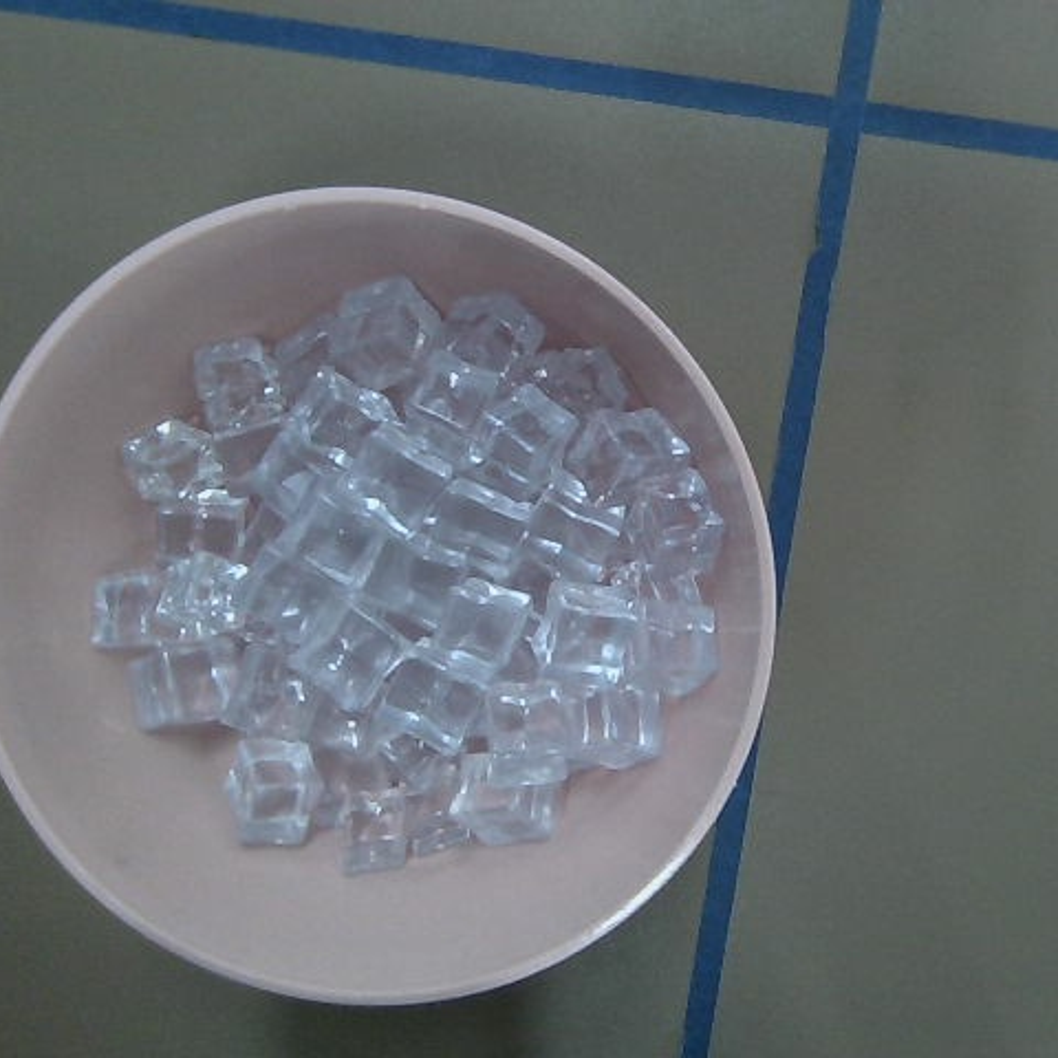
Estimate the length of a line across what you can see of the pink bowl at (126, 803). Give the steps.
Actual size ≈ 20.0 cm
Edge pixels: (238, 979), (493, 214)
Size in the image = √((493 − 238)² + (979 − 214)²) = 806 px
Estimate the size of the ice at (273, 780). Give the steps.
Actual size ≈ 3.0 cm
Edge pixels: (273, 739), (273, 843)
Size in the image = 843 − 739 = 104 px
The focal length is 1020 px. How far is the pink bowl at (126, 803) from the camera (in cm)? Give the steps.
Depth = focal length × actual size / size in the image = 1020 × 20.0 / 806 = 25.3 cm
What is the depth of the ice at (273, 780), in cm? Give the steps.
Depth = focal length × actual size / size in the image = 1020 × 3.0 / 104 = 29.4 cm
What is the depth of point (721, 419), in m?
0.24
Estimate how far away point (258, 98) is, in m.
0.33
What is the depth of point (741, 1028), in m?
0.35
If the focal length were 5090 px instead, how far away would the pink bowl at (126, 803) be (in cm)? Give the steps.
Depth = focal length × actual size / size in the image = 5090 × 20.0 / 806 = 126.3 cm
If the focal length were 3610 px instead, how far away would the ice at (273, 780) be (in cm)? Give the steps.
Depth = focal length × actual size / size in the image = 3610 × 3.0 / 104 = 104.1 cm
